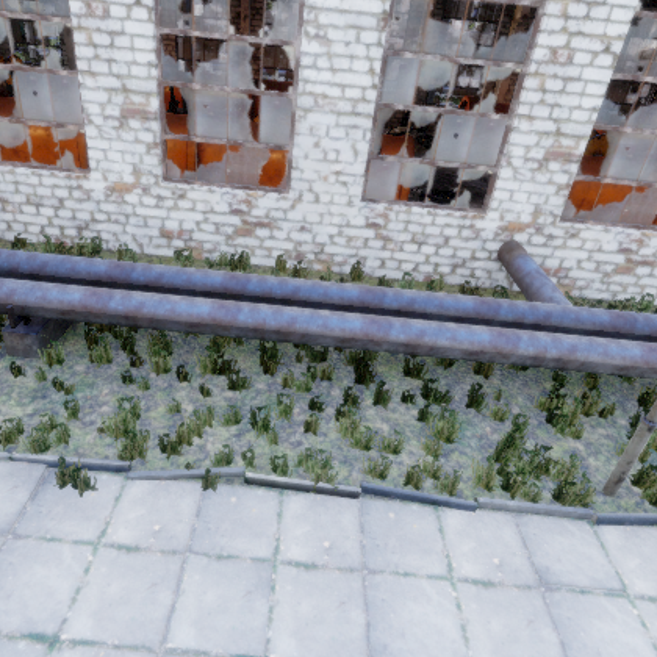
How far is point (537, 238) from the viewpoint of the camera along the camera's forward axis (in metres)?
11.7

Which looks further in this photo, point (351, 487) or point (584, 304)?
point (584, 304)

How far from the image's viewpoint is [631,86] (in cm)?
5376

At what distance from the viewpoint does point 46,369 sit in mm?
7930

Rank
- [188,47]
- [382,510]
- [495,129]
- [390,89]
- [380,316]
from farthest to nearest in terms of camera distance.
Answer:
[390,89]
[188,47]
[495,129]
[380,316]
[382,510]

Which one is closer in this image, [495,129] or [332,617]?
[332,617]

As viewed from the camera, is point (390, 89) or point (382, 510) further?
point (390, 89)

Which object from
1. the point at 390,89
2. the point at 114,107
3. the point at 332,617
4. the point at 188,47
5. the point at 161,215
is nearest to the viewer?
the point at 332,617

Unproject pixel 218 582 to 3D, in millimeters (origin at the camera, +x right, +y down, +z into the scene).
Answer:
(-1196, 2702, 5410)

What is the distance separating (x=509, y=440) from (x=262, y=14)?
2538cm

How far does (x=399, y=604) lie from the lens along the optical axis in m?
5.52

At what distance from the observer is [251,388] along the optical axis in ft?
26.8

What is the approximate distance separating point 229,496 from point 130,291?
362cm

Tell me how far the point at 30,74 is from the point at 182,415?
27748mm

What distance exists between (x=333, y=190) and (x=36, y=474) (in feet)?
26.0

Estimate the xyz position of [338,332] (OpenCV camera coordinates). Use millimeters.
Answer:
(134, 43, 7837)

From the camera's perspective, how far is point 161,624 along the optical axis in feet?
16.4

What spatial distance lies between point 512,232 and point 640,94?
146 ft

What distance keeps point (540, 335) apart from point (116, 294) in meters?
6.73

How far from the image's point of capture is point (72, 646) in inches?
186

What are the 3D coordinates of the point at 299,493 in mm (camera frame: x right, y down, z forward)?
(-396, 2116, 6554)

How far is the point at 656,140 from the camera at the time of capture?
78.1 ft

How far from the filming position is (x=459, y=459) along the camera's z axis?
744 centimetres
